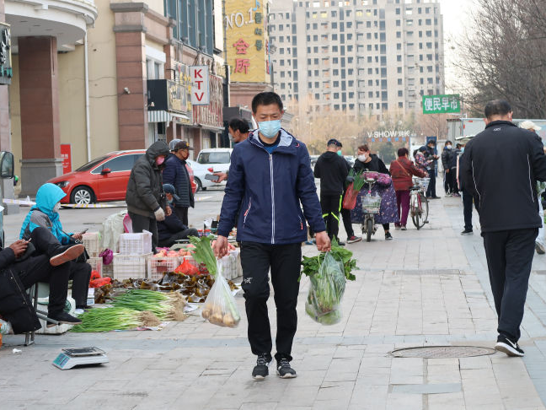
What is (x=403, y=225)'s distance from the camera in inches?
832

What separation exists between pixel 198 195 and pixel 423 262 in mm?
25316

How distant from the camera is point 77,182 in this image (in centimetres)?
3015

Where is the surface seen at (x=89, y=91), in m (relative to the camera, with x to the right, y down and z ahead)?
(-7.53, -4.66, 41.71)

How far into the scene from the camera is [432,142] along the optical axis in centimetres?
3318

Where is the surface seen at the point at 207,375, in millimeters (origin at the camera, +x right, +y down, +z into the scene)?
(-446, 1167, 6945)

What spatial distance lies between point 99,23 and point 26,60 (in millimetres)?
8228

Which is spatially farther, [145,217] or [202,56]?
[202,56]

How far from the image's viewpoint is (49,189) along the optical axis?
933 cm

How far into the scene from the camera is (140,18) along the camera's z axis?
41.8 meters

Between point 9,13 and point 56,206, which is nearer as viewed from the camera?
point 56,206

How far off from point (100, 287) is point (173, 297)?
978 mm

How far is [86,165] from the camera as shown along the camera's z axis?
3094 centimetres

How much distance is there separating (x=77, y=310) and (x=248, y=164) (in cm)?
357

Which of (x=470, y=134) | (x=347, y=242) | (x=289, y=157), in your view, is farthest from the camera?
(x=470, y=134)

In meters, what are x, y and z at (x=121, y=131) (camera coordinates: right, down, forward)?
(-6.27, -3.06, 42.06)

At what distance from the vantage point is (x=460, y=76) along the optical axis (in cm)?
5914

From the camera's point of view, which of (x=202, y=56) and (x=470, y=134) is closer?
(x=470, y=134)

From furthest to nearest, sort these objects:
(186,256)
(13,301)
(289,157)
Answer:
(186,256), (13,301), (289,157)

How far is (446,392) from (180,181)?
8.75m

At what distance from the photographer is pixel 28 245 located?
28.2ft

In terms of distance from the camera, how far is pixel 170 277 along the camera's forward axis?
37.5ft

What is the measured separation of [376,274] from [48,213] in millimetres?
5092
